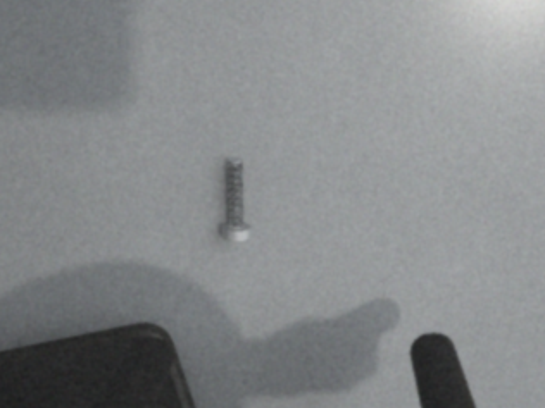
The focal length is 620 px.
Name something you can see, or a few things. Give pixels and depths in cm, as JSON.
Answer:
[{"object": "bolt", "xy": [235, 186], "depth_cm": 20.8}]

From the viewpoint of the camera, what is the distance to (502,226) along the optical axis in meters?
0.209

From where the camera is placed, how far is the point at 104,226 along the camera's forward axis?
0.225 meters

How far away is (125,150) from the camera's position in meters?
0.215

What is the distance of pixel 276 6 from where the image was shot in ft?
0.636

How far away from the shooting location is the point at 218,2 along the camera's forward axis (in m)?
0.196

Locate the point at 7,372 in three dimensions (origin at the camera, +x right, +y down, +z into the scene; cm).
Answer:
(-9.1, 5.9, 23.9)

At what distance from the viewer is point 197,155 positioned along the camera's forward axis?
21.3cm

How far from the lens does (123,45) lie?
0.204 meters

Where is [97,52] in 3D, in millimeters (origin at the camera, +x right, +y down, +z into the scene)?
(-55, -49, 205)

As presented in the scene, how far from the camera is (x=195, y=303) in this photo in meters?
0.232
